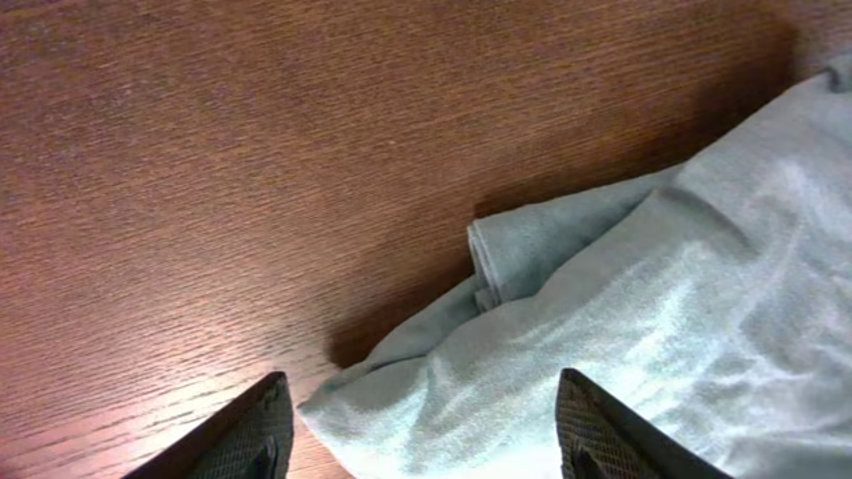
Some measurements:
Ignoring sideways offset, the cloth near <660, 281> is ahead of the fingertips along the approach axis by 4.0 cm.
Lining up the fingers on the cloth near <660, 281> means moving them 7.1 cm to the right and 0.5 cm up.
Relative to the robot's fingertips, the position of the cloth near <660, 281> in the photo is higher.
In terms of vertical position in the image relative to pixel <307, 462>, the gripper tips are further up.
